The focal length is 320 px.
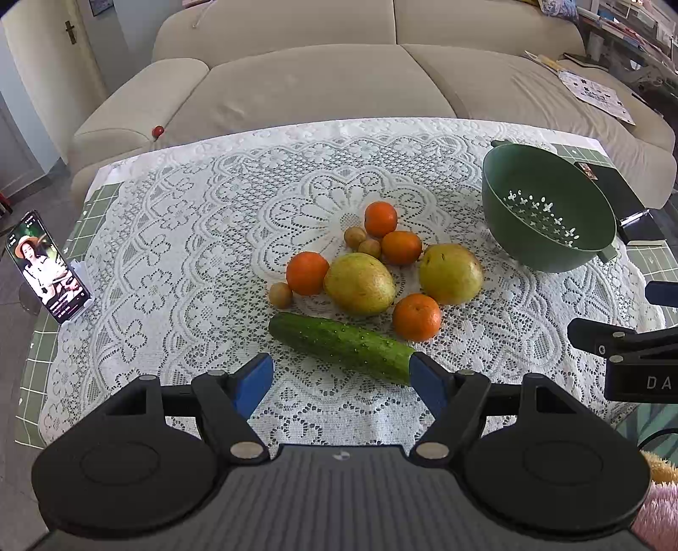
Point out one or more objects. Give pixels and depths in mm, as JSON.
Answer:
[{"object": "empty green colander", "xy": [547, 212], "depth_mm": 397}, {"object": "stand", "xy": [86, 307], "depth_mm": 346}, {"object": "beige sofa", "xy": [322, 81], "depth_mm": 675}, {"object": "green cucumber", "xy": [343, 348], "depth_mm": 273}]

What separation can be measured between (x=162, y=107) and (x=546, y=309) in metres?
0.994

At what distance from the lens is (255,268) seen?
368mm

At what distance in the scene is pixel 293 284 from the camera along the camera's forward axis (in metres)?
0.321

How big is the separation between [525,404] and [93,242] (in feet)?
1.980

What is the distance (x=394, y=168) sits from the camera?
1.510ft

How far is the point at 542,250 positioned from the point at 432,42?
1.128 m

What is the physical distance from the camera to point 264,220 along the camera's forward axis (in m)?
0.412

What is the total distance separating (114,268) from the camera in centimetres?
38.6

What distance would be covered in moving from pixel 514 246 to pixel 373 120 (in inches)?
15.04

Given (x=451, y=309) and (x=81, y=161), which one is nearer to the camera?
(x=451, y=309)

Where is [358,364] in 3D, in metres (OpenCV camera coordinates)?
(0.016, 0.071, 0.271)

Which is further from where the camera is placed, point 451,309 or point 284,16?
point 284,16

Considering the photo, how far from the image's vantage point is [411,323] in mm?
287

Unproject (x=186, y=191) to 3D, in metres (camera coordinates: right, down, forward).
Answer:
(-0.257, -0.152, 0.468)

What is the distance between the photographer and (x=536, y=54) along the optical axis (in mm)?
909

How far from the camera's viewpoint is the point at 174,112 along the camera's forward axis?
2.359 ft
